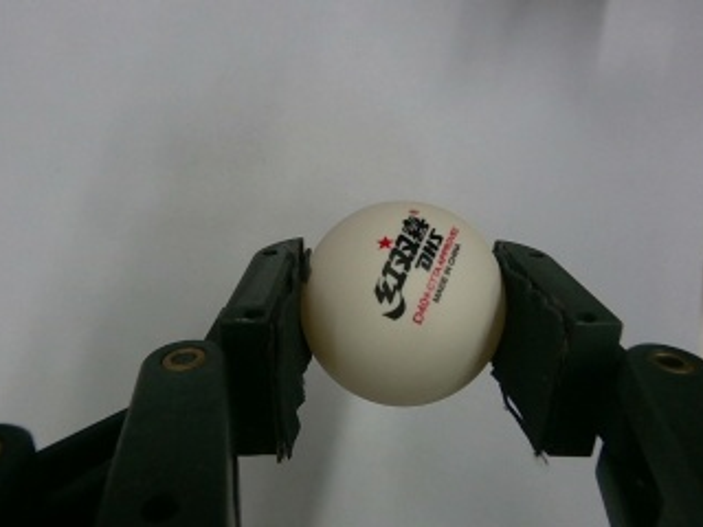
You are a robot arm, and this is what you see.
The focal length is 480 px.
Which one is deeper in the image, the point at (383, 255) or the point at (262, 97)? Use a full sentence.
Out of the point at (262, 97) and the point at (383, 255), the one further from the camera is the point at (262, 97).
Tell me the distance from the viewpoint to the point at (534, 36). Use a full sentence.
The z-distance from the camera to the point at (534, 36) is 0.215 meters.
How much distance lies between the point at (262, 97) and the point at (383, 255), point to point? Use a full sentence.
A string stretched from the point at (262, 97) to the point at (383, 255) would measure 0.145 meters.
